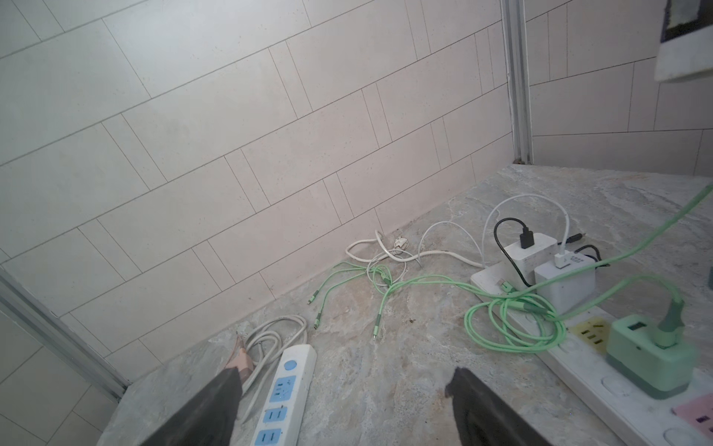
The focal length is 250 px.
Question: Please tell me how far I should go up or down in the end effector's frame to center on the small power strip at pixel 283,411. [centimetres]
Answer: Move the gripper 24.2 centimetres down.

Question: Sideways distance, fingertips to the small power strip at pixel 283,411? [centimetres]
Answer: It's 7.9 centimetres left.

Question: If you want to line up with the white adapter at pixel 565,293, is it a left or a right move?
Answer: Hmm, right.

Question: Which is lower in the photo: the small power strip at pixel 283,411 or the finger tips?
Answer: In the photo, the small power strip at pixel 283,411 appears lower than the finger tips.

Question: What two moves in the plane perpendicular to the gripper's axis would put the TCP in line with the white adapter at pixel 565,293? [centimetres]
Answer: Go 25.1 centimetres right and 9.7 centimetres down.

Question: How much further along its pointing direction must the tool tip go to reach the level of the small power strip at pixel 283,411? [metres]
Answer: Close to 0.125 metres.

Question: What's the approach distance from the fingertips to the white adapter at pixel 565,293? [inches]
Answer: That'd be 6.4 inches.

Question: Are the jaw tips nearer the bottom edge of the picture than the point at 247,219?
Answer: Yes.

